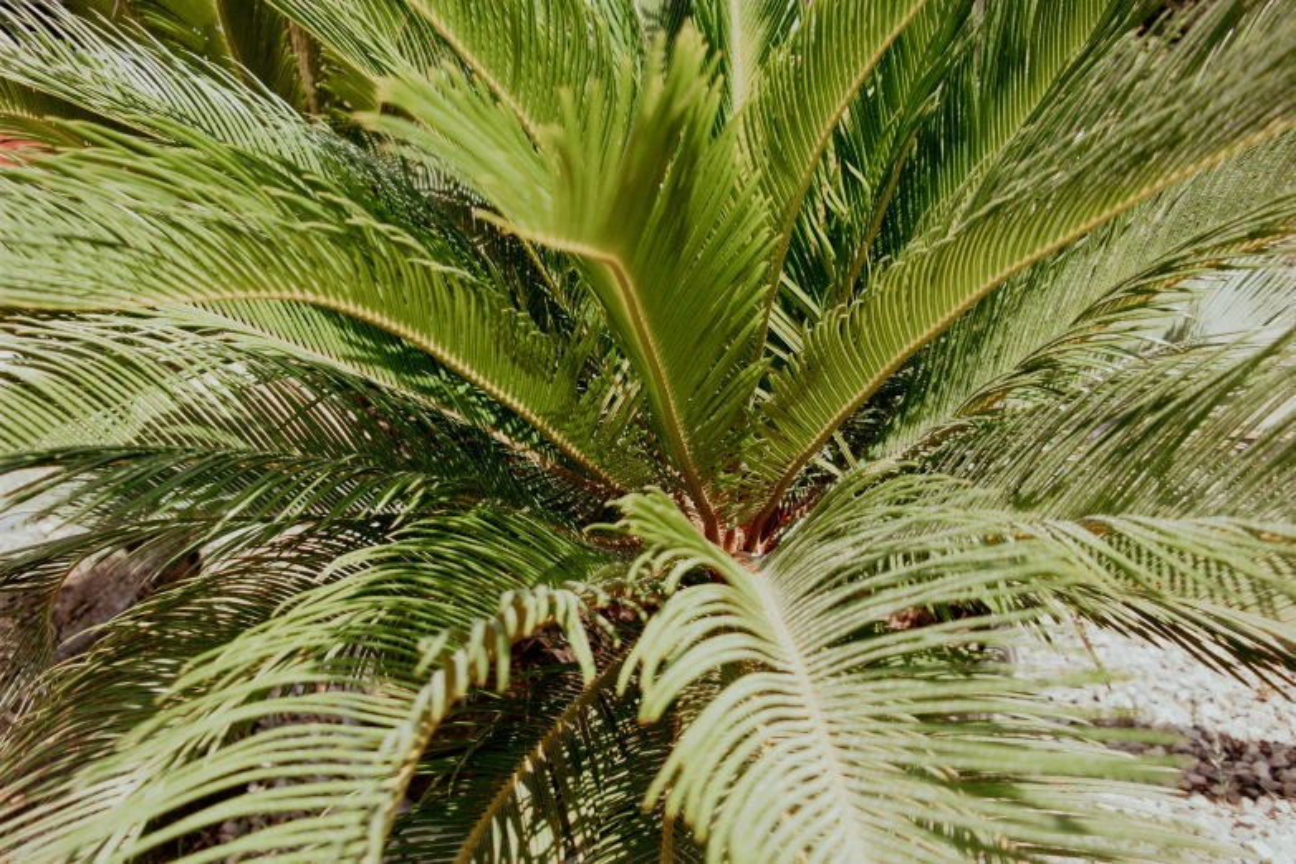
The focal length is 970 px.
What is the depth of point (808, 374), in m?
1.114
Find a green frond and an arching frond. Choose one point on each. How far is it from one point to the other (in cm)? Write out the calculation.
Green frond: at (871, 691), depth ≈ 71.5 cm
Arching frond: at (633, 232), depth ≈ 77.1 cm
Difference in the image plane ≈ 39.1 cm
Depth difference = 77.1 - 71.5 = 5.6 cm
Total distance = sqrt(difference in the image plane^2 + depth difference^2) = sqrt(39.1^2 + 5.6^2) = 39.5 cm
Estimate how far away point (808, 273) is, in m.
1.434
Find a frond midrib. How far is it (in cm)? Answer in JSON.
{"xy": [426, 346], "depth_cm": 100.9}
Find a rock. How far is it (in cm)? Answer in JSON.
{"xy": [110, 593], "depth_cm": 168.7}
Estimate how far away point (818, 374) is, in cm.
110.5
